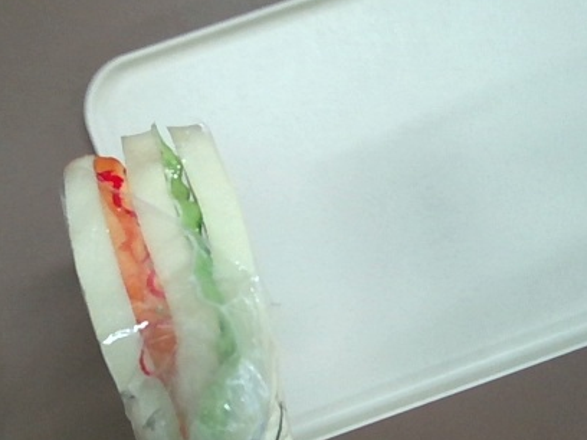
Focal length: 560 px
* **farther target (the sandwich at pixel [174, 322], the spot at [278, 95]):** spot at [278, 95]
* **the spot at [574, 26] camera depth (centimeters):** 37.4
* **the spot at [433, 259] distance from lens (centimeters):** 36.9
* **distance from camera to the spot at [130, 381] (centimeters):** 13.4
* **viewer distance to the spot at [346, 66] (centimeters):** 35.3
